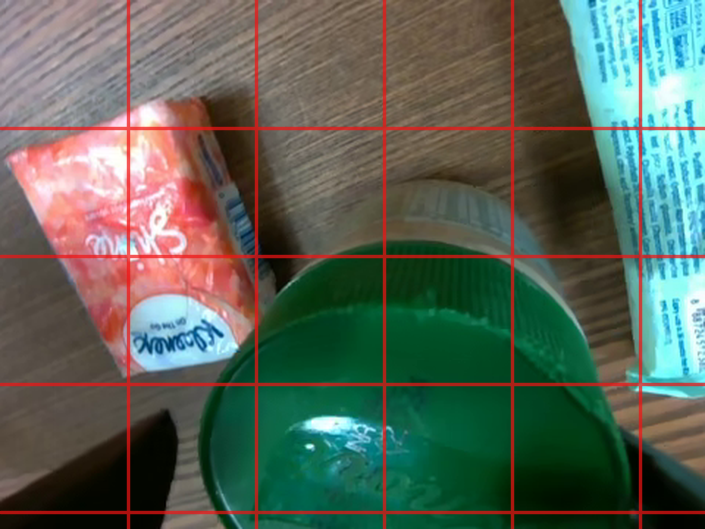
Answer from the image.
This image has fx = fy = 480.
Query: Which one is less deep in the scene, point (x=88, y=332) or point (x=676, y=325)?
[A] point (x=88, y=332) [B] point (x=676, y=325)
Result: [B] point (x=676, y=325)
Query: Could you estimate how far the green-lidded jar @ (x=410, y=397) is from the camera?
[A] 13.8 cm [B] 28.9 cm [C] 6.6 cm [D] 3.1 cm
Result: [C] 6.6 cm
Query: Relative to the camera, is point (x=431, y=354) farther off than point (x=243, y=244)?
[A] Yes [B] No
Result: [B] No
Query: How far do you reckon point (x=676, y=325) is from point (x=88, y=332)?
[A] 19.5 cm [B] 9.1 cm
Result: [A] 19.5 cm
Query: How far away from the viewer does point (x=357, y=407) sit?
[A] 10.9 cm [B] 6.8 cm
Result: [B] 6.8 cm
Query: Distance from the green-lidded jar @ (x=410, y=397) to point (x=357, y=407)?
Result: 0.8 cm
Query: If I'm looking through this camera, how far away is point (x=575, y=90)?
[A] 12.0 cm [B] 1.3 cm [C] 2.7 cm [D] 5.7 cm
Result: [A] 12.0 cm
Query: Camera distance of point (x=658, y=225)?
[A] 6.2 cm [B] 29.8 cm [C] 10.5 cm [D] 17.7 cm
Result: [C] 10.5 cm
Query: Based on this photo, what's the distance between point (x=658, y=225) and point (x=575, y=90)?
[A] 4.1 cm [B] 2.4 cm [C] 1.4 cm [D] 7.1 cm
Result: [A] 4.1 cm
